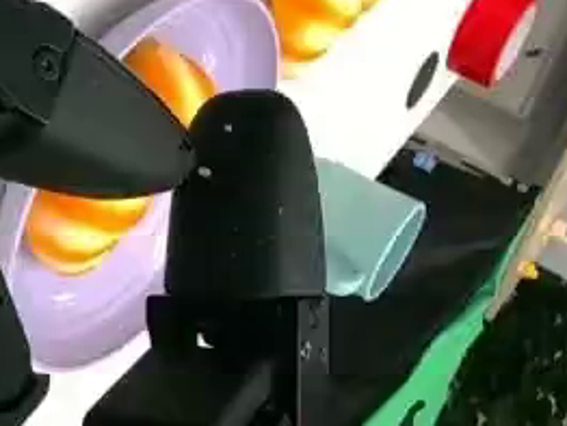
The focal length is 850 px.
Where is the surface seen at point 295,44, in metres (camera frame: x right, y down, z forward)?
(0.005, -0.090, 0.474)

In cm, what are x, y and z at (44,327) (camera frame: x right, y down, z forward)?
(-11.2, 5.4, 38.7)

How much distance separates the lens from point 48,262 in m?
0.359

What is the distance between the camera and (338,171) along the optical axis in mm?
625

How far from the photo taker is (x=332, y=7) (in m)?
0.463

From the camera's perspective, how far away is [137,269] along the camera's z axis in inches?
18.02

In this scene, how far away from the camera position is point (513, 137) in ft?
7.694

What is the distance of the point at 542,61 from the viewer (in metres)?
2.265

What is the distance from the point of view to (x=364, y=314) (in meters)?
1.095

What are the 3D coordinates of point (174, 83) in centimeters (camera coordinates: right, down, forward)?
(-4.4, -5.2, 34.7)

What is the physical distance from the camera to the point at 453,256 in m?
1.161

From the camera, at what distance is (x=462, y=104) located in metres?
2.386
